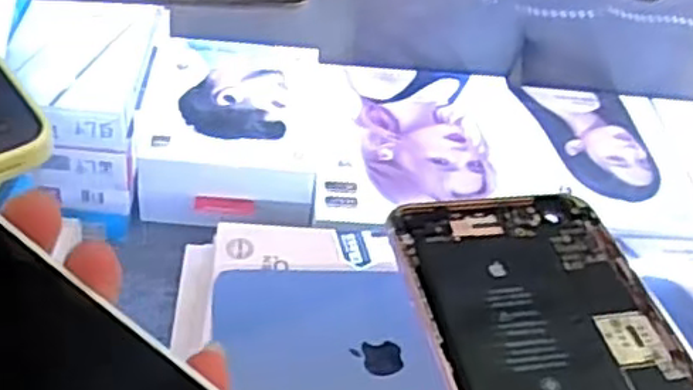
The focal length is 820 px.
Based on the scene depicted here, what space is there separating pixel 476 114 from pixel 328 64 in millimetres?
137

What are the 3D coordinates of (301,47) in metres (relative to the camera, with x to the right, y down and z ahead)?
(-0.041, -0.133, 0.734)

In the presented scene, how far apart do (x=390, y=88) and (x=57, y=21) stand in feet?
0.94

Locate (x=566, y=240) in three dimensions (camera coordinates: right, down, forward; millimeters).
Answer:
(75, 15, 291)

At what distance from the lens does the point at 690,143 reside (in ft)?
2.37

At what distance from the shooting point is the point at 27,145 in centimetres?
27.9

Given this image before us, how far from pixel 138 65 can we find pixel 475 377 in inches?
17.62

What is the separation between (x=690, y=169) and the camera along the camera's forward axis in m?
0.69

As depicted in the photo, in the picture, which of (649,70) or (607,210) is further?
(649,70)

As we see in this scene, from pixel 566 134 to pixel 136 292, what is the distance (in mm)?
384

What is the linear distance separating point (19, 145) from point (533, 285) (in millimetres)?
180

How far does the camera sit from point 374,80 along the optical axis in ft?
2.39

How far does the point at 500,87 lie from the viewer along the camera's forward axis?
743 mm

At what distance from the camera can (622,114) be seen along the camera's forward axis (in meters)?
0.75

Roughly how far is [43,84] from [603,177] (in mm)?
442

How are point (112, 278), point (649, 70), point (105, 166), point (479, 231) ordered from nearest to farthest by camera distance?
point (112, 278)
point (479, 231)
point (105, 166)
point (649, 70)

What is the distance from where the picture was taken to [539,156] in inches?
27.05

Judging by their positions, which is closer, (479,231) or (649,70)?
(479,231)

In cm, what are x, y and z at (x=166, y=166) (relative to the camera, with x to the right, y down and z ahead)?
(-13.7, -2.1, 61.5)

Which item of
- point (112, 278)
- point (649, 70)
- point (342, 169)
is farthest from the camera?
point (649, 70)

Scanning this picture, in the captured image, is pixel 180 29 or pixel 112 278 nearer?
pixel 112 278

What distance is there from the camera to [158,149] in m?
0.61

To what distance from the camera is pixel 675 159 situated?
0.70 m
